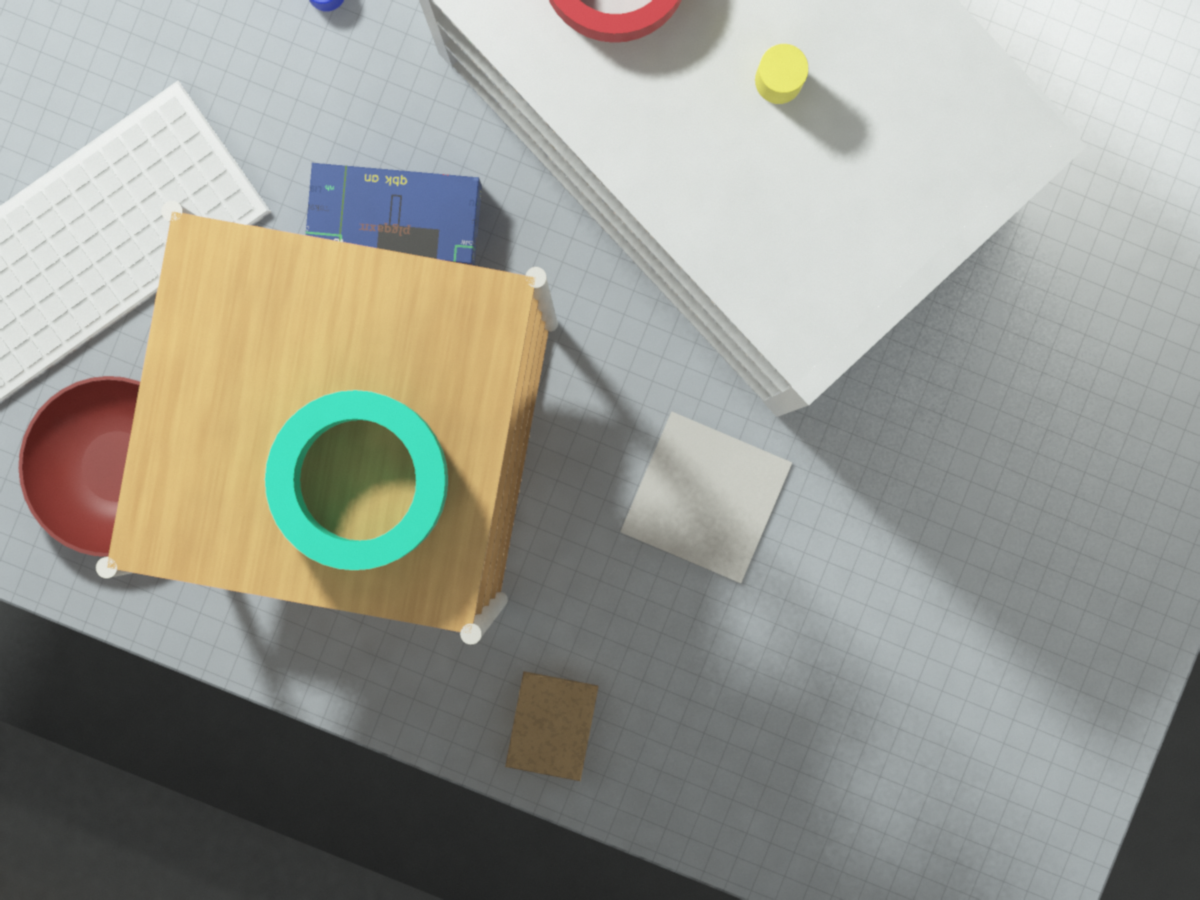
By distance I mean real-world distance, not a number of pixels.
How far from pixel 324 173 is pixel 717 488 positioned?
1.337ft

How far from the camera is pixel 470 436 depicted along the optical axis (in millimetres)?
2094

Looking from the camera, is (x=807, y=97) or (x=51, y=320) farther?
(x=51, y=320)

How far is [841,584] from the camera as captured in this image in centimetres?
270.3

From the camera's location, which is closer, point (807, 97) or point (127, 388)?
point (807, 97)

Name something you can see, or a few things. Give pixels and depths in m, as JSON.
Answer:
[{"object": "tile", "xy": [706, 497], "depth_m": 2.699}, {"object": "cylinder", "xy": [781, 73], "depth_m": 2.225}]

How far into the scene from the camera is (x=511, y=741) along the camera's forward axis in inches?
105.54

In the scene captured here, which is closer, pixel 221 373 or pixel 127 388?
pixel 221 373

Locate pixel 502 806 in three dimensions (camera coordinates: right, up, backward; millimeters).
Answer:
(-106, -389, -3619)

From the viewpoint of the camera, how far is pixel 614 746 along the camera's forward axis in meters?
2.702

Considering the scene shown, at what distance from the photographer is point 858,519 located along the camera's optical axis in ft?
8.871

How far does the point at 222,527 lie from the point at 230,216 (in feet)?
2.116

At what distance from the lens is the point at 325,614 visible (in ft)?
8.867

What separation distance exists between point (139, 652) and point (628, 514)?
1.359 ft

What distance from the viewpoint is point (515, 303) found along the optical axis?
209.4 centimetres

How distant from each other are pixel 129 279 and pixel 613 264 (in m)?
0.393

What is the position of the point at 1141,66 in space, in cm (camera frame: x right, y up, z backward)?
(44.2, 31.3, -270.8)

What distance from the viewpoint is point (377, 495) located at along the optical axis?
6.867 feet
